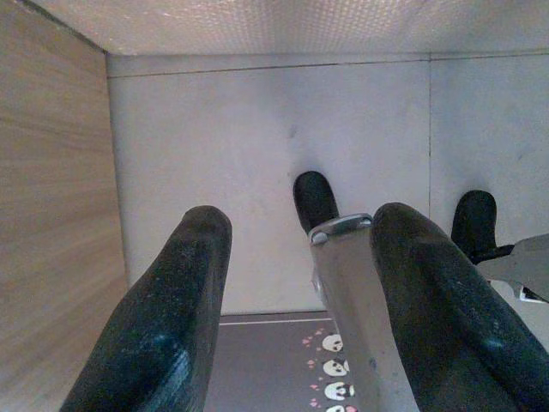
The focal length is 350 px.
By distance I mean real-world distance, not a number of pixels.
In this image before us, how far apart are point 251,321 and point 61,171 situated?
0.41 meters

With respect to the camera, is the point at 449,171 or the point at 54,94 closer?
the point at 54,94

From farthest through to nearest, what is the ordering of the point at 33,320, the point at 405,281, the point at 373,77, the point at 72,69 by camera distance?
the point at 373,77
the point at 72,69
the point at 33,320
the point at 405,281

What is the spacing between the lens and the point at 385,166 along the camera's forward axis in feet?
2.00

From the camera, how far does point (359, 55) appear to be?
575mm

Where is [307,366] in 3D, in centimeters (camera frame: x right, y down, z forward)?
(6.0, 30.5, 64.9)

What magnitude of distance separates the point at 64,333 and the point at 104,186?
0.23 meters

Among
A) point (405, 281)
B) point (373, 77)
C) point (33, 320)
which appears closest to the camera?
point (405, 281)

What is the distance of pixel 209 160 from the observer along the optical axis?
620 mm

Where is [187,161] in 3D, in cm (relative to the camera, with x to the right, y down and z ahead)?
(-15.8, -7.7, 62.2)

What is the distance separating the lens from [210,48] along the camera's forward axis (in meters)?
0.53

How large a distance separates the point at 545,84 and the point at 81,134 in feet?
2.47

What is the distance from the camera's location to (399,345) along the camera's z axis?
86 millimetres

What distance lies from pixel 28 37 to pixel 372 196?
54.2 centimetres

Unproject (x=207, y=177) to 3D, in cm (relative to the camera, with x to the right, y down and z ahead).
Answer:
(-12.3, -5.0, 62.5)

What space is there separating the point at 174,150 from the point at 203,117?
7.9 cm

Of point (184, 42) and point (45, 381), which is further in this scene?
point (184, 42)

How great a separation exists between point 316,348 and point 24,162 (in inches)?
21.43

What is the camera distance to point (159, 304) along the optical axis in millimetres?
59

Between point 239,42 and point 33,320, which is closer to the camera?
point 33,320

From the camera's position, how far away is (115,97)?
1.979 ft

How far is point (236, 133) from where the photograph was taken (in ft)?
2.01

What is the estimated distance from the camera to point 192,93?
1.974 feet
